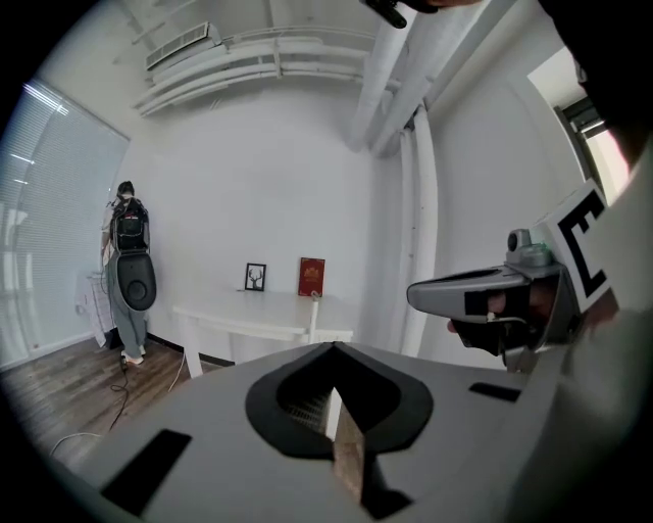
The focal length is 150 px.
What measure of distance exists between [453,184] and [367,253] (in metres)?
0.738

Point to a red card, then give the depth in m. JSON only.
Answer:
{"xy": [311, 277], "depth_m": 1.096}

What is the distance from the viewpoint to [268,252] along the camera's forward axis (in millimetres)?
1111

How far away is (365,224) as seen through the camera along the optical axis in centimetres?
115.9

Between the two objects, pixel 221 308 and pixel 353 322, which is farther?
pixel 353 322

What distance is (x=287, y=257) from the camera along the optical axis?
3.673ft

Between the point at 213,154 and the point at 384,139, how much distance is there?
59.29 inches

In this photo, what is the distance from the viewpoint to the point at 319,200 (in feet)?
3.721

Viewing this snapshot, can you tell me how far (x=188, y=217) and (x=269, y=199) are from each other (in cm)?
80.0

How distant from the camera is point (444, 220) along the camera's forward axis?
2.566ft

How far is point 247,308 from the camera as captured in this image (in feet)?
2.222

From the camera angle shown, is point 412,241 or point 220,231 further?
point 220,231

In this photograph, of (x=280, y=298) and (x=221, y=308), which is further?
(x=280, y=298)

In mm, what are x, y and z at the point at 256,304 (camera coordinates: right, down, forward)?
(-387, 222, 760)

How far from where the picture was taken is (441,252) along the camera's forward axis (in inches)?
31.69

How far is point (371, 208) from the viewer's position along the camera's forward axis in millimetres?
1162

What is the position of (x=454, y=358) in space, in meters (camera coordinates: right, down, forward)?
(0.642, 0.488, 0.587)

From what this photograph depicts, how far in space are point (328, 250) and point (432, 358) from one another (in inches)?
39.45
